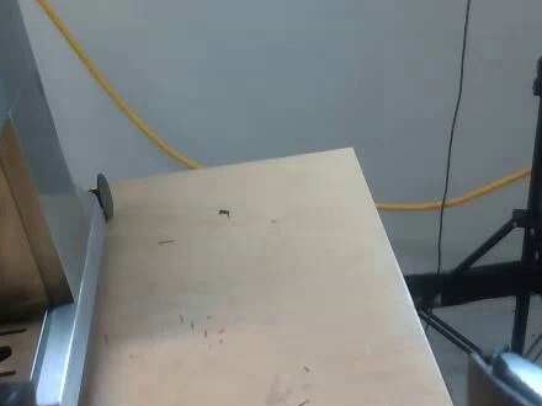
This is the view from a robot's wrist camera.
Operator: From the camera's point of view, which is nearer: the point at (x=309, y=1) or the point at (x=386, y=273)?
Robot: point at (x=386, y=273)
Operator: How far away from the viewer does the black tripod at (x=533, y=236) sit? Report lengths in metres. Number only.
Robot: 1.34
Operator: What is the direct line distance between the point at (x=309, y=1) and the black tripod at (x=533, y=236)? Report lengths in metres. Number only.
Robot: 0.56
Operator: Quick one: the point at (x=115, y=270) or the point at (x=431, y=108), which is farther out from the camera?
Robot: point at (x=431, y=108)
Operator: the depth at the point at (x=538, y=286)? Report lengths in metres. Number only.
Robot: 1.46
